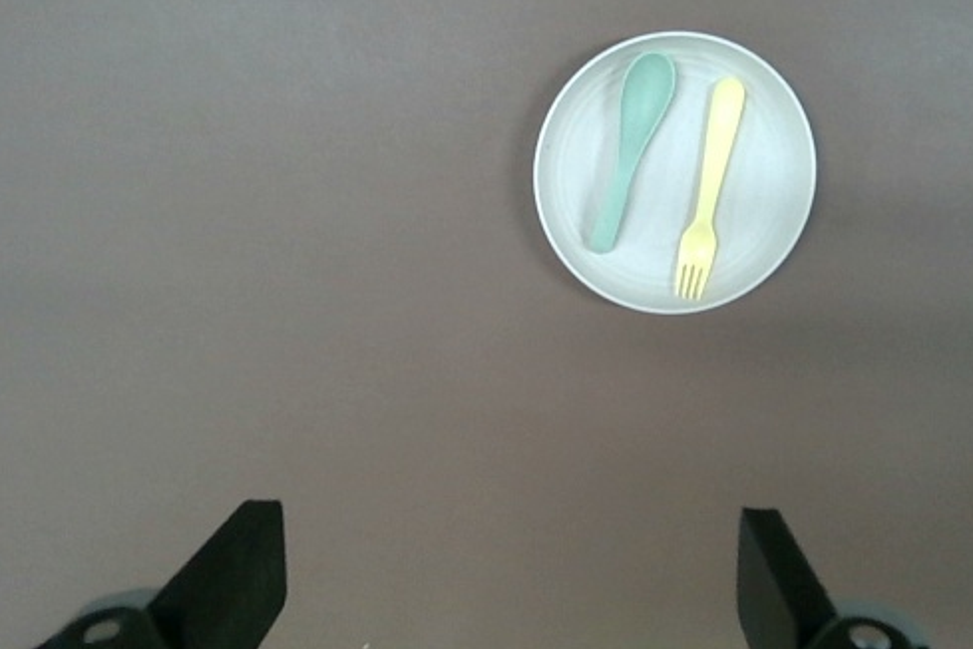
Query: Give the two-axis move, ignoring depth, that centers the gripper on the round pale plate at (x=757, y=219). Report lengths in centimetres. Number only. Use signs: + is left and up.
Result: -15.4, 5.5
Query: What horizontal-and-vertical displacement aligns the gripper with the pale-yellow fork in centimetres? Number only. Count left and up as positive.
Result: -11.7, 7.7
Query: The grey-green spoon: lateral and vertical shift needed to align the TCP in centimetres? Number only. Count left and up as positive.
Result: -5.5, 10.7
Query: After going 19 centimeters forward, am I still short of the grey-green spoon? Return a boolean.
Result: True
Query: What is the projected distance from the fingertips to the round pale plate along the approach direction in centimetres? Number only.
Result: 41.1
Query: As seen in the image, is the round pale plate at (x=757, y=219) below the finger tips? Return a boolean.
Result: False
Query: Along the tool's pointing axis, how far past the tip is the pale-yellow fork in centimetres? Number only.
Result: 40.3
